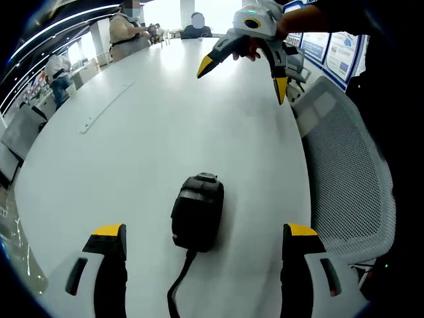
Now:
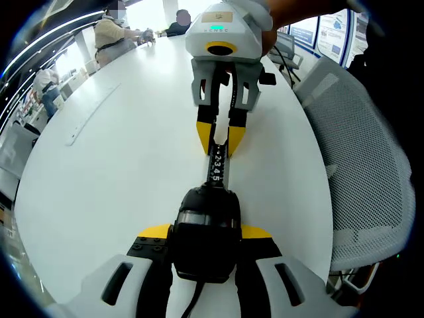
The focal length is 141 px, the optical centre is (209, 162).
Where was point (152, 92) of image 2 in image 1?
[164, 94]
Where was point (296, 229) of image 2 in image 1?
[274, 223]
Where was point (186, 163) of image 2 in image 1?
[188, 159]
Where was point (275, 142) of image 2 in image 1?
[265, 149]
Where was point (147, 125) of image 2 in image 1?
[158, 123]
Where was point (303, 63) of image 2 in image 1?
[310, 77]
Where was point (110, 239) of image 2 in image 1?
[116, 215]
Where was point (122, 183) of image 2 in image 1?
[132, 169]
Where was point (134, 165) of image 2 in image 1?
[145, 156]
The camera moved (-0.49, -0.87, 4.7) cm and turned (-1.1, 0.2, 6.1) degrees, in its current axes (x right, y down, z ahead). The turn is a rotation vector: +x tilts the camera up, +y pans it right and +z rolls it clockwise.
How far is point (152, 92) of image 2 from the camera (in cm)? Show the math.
Same point in image 1: (164, 94)
Lens distortion: too large to triangulate
Estimated depth ≈ 32.1 cm
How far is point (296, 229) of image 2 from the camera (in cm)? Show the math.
Same point in image 1: (274, 223)
Lens distortion: too large to triangulate
Estimated depth ≈ 14.6 cm
